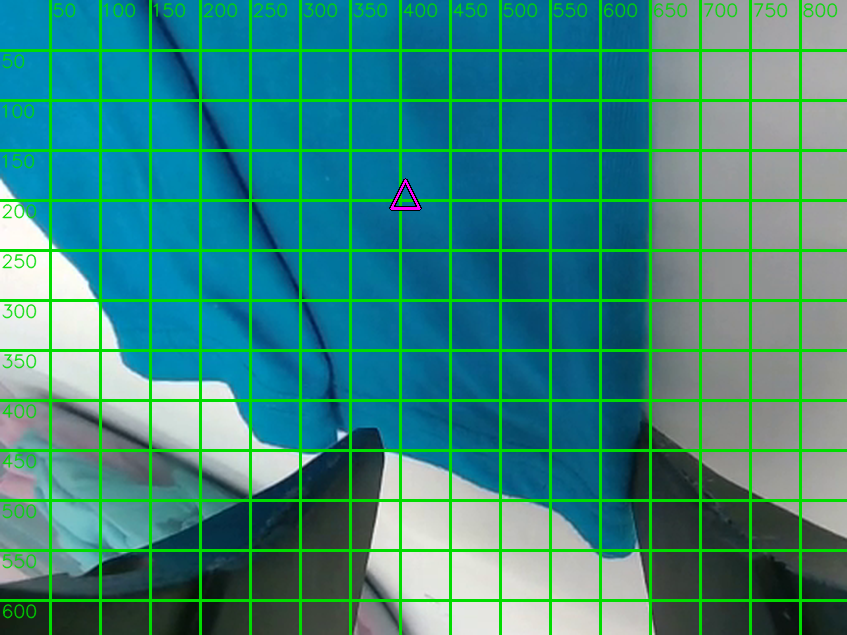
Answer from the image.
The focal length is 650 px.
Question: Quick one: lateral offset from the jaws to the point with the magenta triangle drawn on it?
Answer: Left: 1.9 cm

